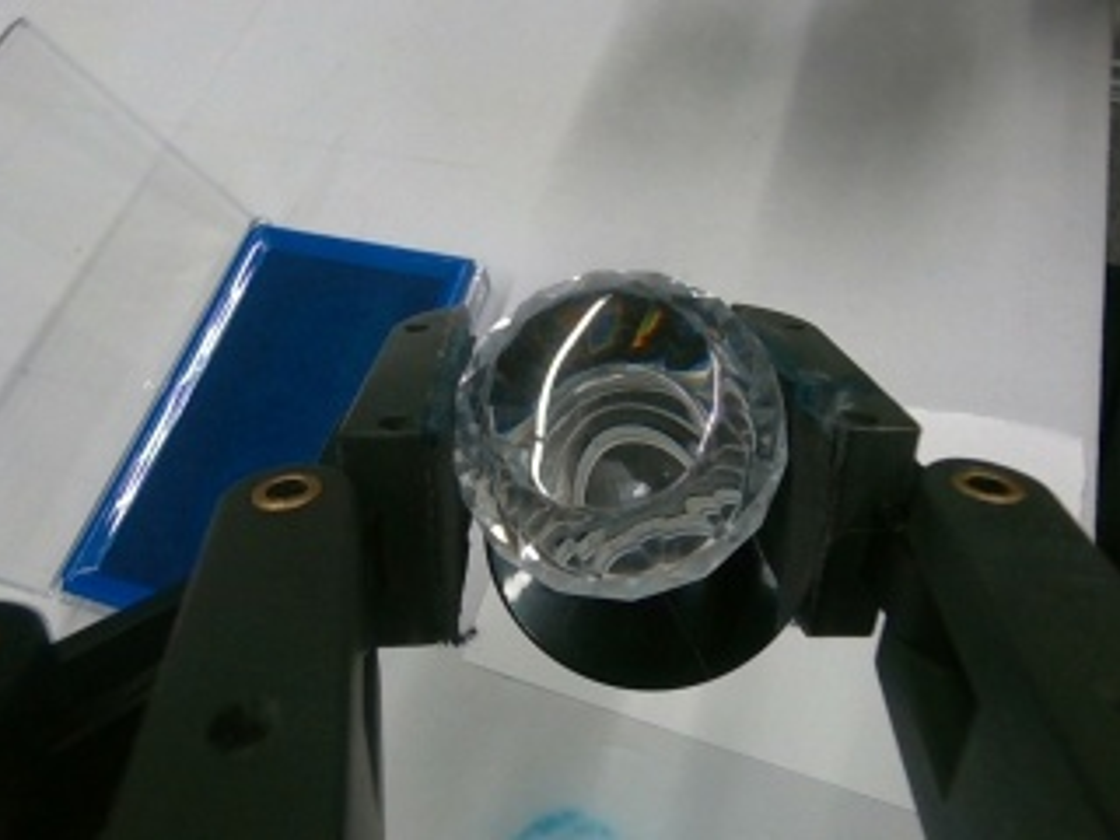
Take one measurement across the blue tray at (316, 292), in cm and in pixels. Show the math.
Physical size ~ 13.6 cm
Edges: (64, 575), (379, 246)
Apparent size = sqrt((379 - 64)**2 + (575 - 246)**2) = 455 px
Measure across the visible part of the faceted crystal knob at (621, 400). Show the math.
Physical size ~ 4.1 cm
Edges: (621, 274), (621, 596)
Apparent size = 596 - 274 = 322 px
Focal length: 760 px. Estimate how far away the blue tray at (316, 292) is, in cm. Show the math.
Distance from the camera = focal length * physical size / apparent size = 760 * 13.6 / 455 = 22.7 cm
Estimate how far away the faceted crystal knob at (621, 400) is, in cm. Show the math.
Distance from the camera = focal length * physical size / apparent size = 760 * 4.1 / 322 = 9.7 cm
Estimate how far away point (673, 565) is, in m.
0.091
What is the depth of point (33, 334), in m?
0.276
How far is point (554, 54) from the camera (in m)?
0.305
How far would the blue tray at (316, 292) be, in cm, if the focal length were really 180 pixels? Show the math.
Distance from the camera = focal length * physical size / apparent size = 180 * 13.6 / 455 = 5.4 cm
